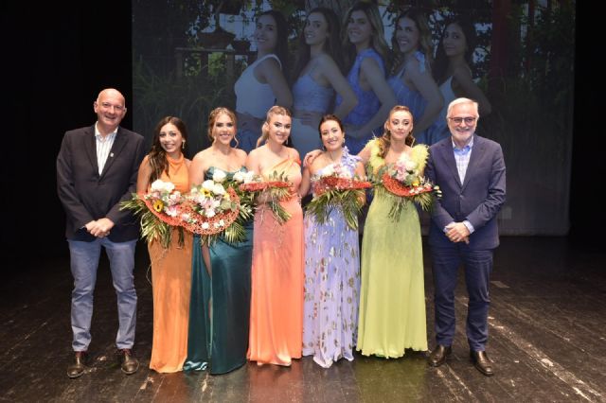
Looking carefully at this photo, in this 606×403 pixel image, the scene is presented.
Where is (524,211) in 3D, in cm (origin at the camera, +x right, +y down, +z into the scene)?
(417, 19, 1000)

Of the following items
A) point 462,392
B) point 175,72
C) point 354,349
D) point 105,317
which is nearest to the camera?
point 462,392

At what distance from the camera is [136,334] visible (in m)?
4.41

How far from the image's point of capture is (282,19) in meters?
8.88

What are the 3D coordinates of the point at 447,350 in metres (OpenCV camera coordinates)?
(1.02, 1.05, 3.74)

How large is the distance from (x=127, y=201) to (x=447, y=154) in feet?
7.09

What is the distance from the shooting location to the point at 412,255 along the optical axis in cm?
379

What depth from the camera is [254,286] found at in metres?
3.69

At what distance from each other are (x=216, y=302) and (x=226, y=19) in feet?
21.7

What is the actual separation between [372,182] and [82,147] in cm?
198

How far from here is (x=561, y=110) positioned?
9.80 meters

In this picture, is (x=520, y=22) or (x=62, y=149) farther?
(x=520, y=22)

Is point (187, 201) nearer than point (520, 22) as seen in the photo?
Yes

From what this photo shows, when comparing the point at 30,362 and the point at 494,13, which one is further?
the point at 494,13

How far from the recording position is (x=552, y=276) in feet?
22.1

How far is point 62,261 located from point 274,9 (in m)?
5.18

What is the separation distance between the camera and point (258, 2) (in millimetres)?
8898

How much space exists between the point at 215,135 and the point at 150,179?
0.53 m

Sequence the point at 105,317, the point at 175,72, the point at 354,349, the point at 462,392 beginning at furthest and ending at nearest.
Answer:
1. the point at 175,72
2. the point at 105,317
3. the point at 354,349
4. the point at 462,392

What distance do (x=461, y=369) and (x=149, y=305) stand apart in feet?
10.4

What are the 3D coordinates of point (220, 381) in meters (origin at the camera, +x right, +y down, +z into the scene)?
(-0.53, 1.15, 3.38)

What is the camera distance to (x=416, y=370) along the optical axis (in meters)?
3.57

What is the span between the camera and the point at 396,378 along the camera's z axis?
3.42 m
